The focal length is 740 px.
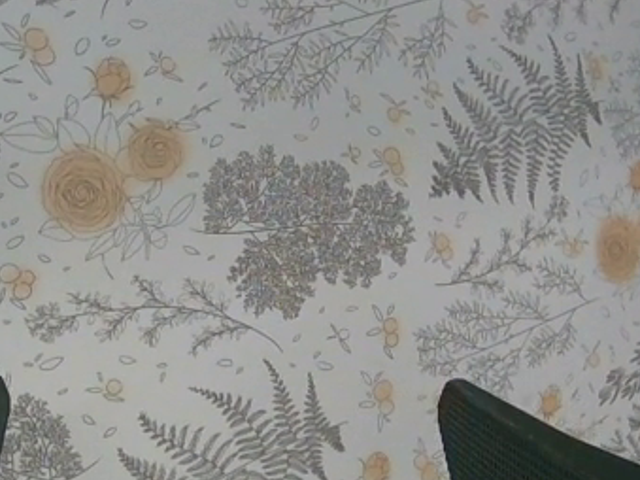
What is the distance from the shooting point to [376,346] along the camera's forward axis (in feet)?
1.378

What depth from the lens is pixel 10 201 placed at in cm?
31.9

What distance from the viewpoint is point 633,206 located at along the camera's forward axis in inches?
21.35

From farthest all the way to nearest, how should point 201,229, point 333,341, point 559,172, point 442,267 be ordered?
point 559,172
point 442,267
point 333,341
point 201,229

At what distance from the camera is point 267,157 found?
1.281 feet

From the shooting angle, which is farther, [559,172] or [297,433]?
[559,172]

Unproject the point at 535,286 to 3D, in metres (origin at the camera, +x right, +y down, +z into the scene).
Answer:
(0.134, 0.030, 0.488)

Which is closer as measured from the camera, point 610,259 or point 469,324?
point 469,324

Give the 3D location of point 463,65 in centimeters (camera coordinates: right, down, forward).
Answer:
(8.4, -10.3, 46.6)

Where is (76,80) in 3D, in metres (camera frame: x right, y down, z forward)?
(-0.113, -0.074, 0.339)

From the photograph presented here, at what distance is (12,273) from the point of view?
0.317 meters

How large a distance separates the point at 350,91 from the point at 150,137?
0.121 m

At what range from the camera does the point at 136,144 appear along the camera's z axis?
35.3 centimetres

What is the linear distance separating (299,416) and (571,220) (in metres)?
0.234

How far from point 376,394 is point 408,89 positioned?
175 millimetres

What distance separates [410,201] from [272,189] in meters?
0.090

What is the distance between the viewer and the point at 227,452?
1.205 ft

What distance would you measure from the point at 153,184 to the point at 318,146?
0.317 feet

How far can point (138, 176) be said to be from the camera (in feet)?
1.156

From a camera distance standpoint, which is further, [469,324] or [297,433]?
[469,324]

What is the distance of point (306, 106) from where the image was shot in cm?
40.5

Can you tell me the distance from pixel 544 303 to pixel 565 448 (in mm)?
400

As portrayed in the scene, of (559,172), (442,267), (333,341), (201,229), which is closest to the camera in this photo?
(201,229)
